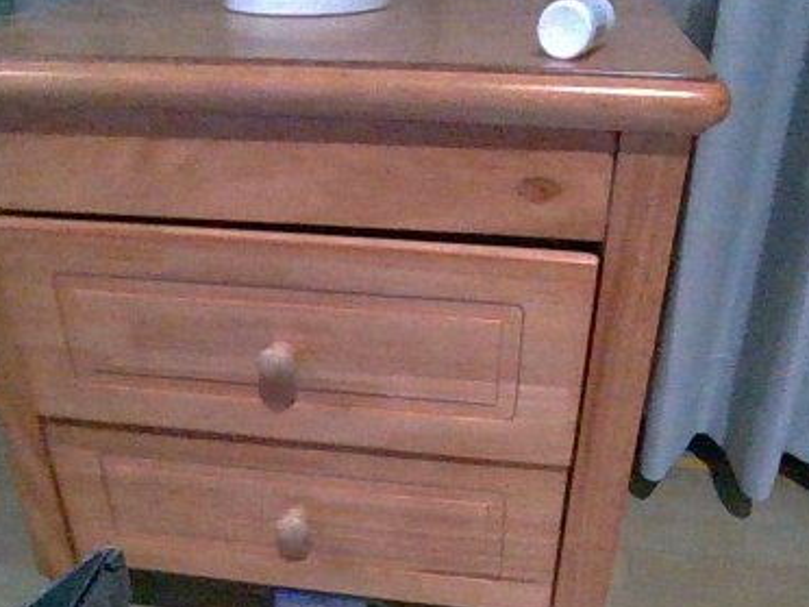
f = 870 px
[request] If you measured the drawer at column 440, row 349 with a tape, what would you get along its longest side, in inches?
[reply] I'd guess 14.8 inches.
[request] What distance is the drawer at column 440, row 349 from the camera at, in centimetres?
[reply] The camera is 54.0 centimetres from the drawer at column 440, row 349.
